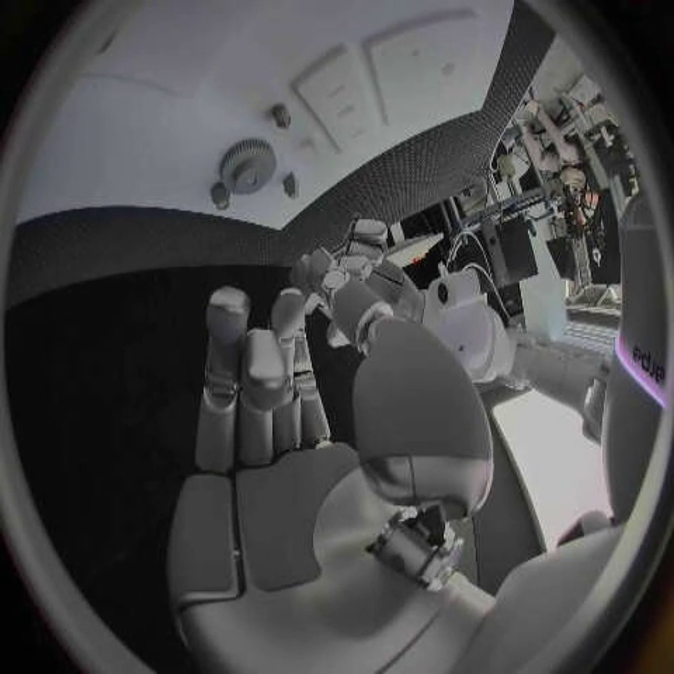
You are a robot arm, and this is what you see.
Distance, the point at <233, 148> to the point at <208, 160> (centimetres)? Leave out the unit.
2.6
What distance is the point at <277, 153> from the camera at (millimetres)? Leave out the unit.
166
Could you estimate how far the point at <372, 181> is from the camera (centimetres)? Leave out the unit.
30.7
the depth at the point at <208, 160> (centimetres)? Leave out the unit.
12.6
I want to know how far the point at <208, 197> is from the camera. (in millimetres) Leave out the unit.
168
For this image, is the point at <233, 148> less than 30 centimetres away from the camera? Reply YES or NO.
YES.
